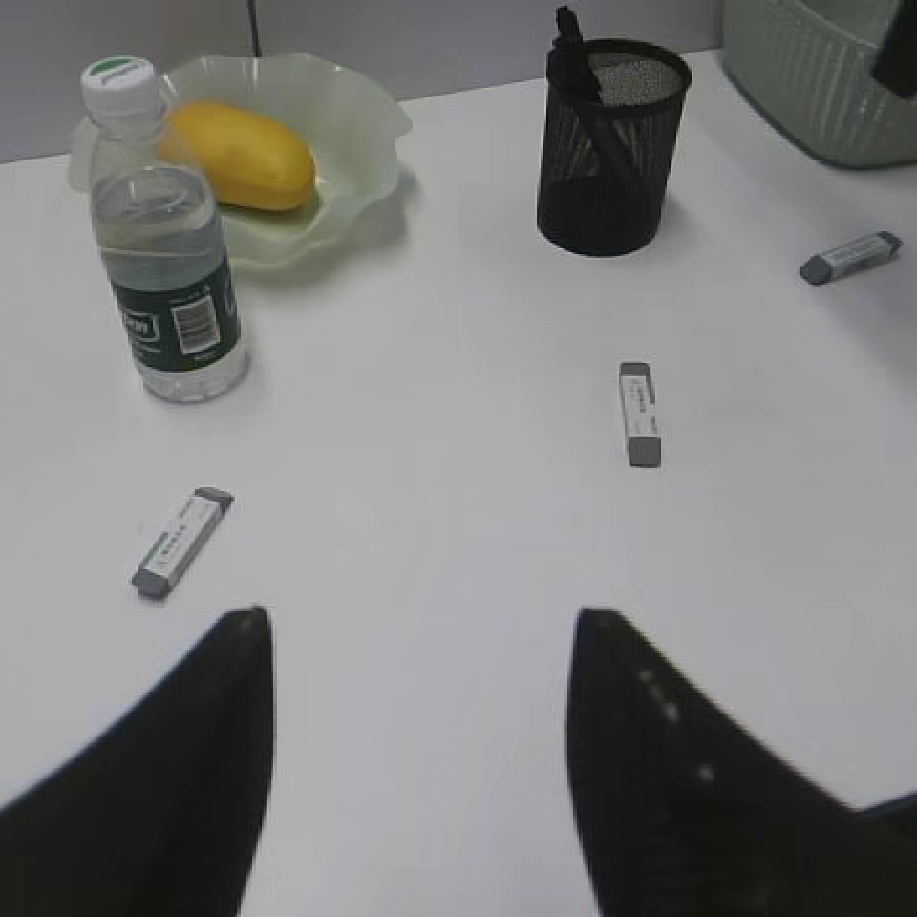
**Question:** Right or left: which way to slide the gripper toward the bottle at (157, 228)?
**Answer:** left

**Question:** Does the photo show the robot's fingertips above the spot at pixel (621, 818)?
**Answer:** yes

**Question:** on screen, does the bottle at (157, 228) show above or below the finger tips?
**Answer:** above

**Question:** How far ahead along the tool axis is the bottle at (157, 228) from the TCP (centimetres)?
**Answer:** 33.2

